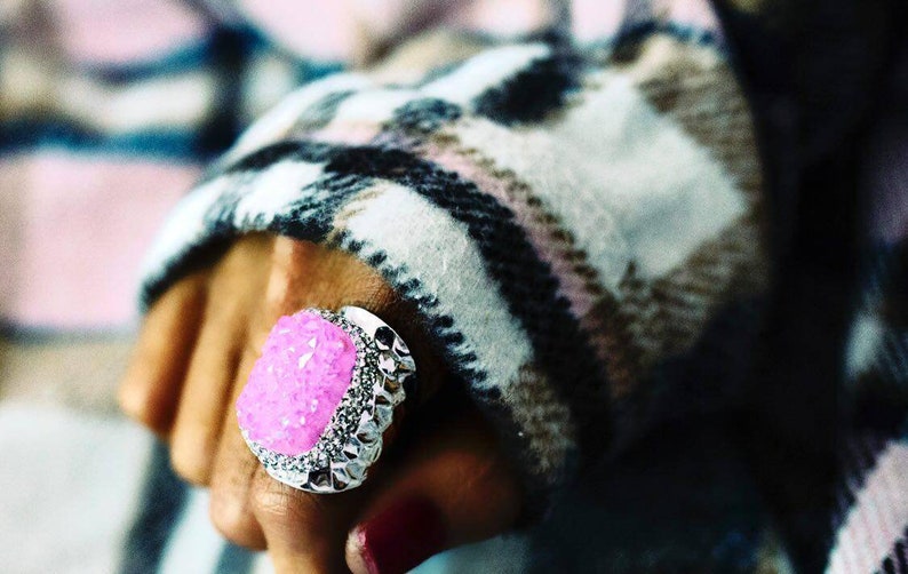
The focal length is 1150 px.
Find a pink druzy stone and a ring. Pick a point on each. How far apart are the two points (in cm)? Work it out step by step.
Pink druzy stone: pixel (296, 383), depth ~ 16.9 cm
Ring: pixel (324, 396), depth ~ 16.9 cm
Offset across the image ~ 0.5 cm
Depth offset = 16.9 - 16.9 = 0.0 cm
Distance = sqrt(offset across the image**2 + depth offset**2) = sqrt(0.5**2 + 0.0**2) = 0.5 cm
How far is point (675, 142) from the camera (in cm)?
20.9
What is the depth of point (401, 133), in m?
0.191
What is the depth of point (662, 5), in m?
0.217
